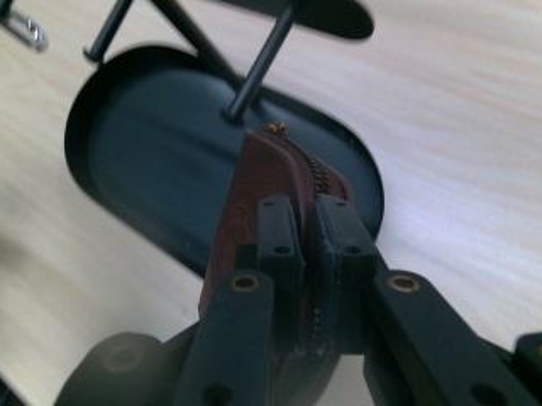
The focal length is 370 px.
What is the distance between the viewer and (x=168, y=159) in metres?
0.331

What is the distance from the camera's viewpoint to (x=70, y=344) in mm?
324

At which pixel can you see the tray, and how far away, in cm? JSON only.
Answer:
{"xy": [131, 137], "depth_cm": 34.7}

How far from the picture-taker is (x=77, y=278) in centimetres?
33.5

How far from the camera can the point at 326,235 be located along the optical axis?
0.089 m

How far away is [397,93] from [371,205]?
9.1 centimetres

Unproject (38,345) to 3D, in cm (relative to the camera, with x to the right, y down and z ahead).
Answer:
(-21.3, 13.1, 33.3)

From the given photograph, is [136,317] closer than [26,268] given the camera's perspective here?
Yes

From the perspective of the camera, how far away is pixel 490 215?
25.1 centimetres

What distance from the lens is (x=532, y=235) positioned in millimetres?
242

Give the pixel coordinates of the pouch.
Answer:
(261, 180)

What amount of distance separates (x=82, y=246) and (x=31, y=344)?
10.1 cm

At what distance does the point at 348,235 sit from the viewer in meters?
0.087

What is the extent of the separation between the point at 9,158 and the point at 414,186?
1.327 ft

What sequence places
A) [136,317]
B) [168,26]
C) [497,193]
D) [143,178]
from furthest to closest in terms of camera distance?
[168,26]
[143,178]
[136,317]
[497,193]

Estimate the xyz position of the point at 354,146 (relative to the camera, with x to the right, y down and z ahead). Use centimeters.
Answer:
(6.4, -4.3, 28.1)

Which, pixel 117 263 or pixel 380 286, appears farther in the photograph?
pixel 117 263

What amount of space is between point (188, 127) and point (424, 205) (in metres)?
0.207

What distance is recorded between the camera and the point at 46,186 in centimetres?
36.7
